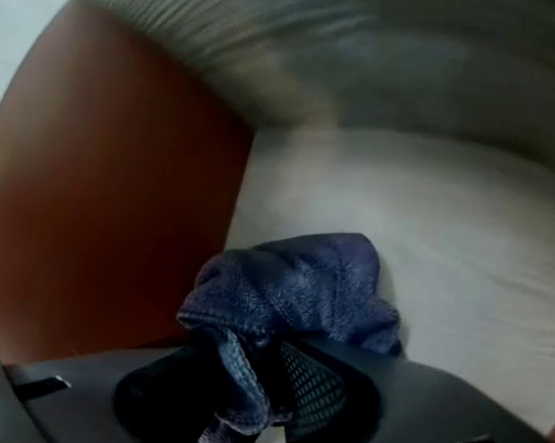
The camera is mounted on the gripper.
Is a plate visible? no
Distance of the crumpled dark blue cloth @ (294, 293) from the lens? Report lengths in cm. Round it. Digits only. 9
